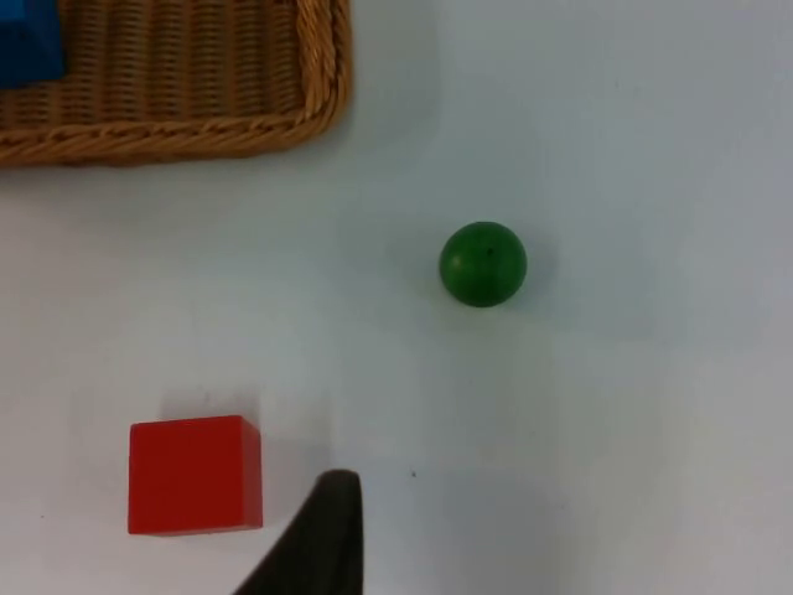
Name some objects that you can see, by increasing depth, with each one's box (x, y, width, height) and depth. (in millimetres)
- red cube: [128, 415, 135, 121], 328 mm
- green ball: [440, 222, 87, 85], 374 mm
- brown wicker basket: [0, 0, 352, 166], 433 mm

